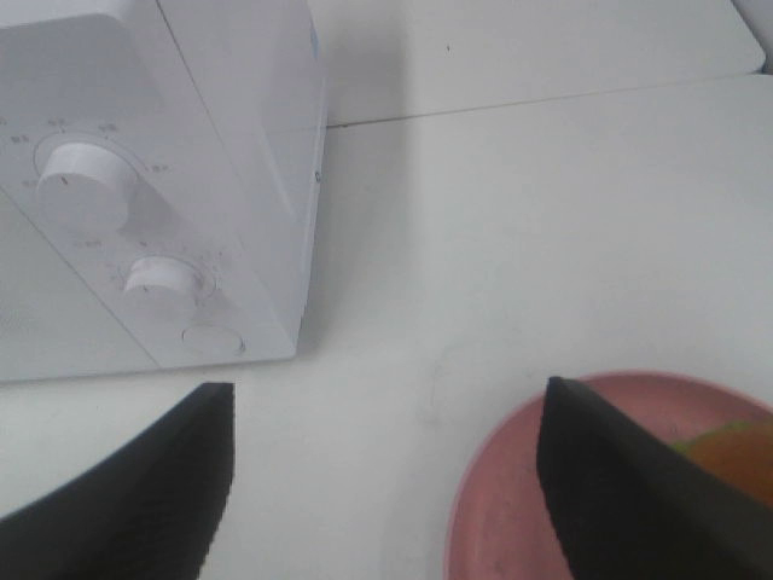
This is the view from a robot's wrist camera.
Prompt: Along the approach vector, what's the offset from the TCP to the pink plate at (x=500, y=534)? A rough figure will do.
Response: about 14 centimetres

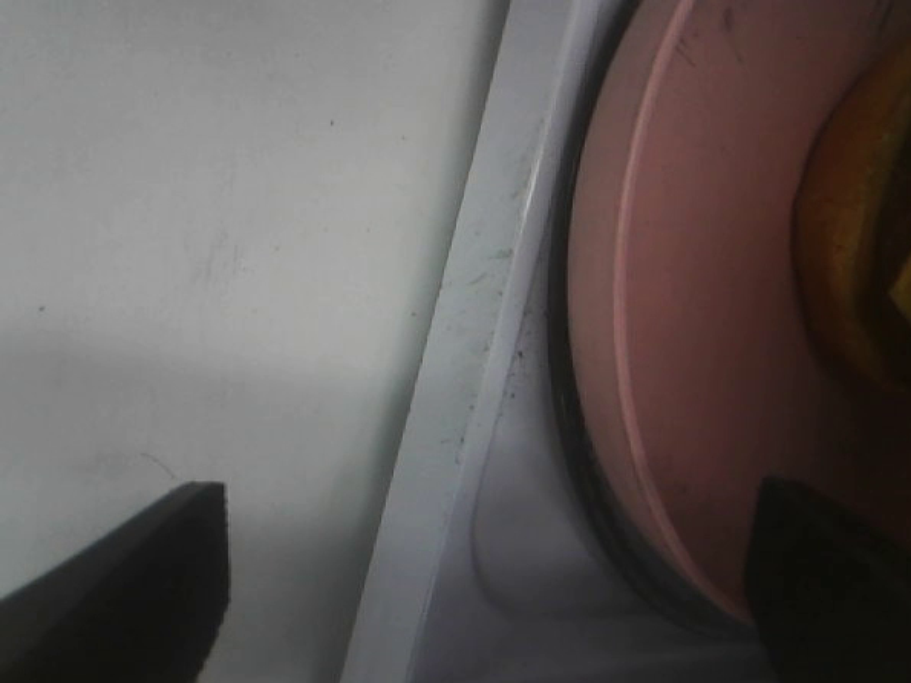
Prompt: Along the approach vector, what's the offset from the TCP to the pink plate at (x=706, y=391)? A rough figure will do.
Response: about 9 centimetres

